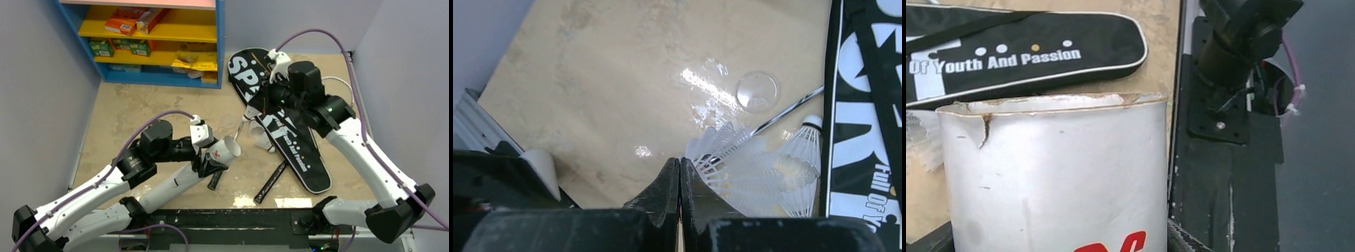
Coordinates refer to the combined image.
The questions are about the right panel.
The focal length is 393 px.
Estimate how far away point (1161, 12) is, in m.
0.556
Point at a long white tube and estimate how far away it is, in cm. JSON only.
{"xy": [1053, 218], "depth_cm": 8.7}
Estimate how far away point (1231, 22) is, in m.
0.377
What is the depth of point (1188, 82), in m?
0.481
